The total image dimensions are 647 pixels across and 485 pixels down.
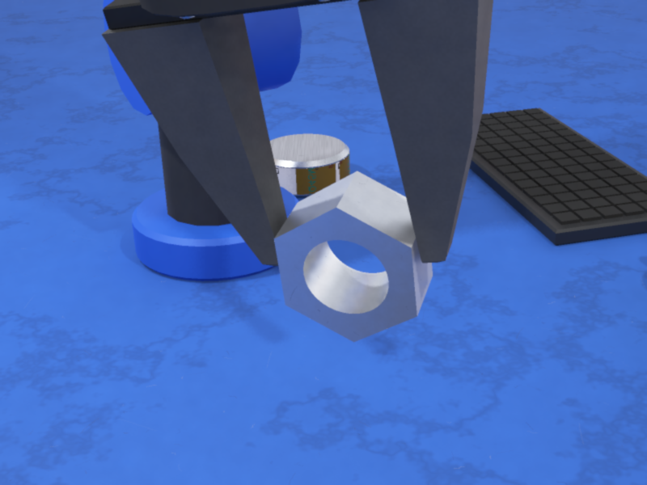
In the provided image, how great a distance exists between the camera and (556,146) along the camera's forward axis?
937mm

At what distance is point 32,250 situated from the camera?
0.799 meters

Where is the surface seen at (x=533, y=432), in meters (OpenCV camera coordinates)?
(0.119, 0.108, 0.554)

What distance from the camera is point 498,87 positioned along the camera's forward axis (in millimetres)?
1181

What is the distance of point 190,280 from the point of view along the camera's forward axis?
2.427ft

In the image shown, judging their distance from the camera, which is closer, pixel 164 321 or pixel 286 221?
pixel 286 221

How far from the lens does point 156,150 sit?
1.012 m

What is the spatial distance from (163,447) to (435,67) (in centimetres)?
38.2

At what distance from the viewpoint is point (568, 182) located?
852 mm

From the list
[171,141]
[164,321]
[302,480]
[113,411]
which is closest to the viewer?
[171,141]

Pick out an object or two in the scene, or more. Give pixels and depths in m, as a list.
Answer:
- nut (341,285): 0.281 m
- can (310,162): 0.867 m

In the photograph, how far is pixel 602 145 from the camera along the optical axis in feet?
3.223

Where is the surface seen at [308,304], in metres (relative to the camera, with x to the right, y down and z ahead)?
(-0.004, 0.017, 0.274)

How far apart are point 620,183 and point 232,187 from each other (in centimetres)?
64.6

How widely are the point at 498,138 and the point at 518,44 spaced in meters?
0.457

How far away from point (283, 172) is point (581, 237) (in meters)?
0.267

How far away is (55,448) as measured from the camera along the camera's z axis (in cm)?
55.5

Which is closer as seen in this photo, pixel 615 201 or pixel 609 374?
pixel 609 374
